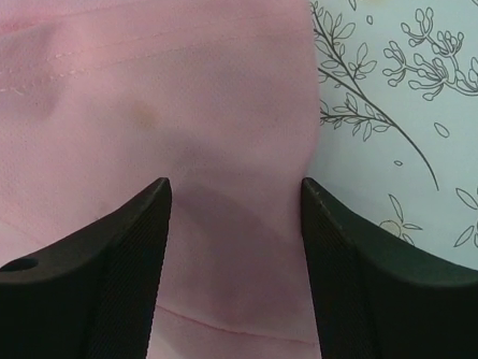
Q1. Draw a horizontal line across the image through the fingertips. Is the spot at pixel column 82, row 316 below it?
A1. yes

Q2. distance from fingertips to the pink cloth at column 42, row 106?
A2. 7.4 cm

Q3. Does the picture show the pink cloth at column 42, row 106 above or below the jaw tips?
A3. above

